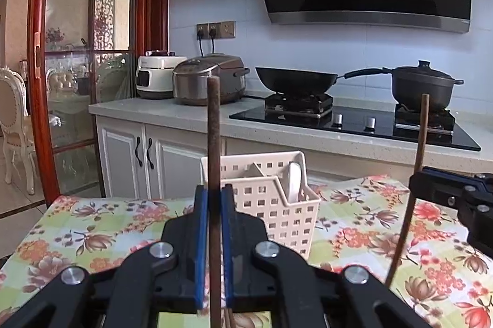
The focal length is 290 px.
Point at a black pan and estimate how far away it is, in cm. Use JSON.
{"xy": [297, 83], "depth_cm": 92.7}
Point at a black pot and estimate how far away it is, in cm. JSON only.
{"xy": [410, 83], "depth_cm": 72.8}
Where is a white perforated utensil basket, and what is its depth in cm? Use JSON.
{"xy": [258, 196], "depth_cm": 33.0}
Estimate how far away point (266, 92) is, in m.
1.411
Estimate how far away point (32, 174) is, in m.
2.049
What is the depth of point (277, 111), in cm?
100.9
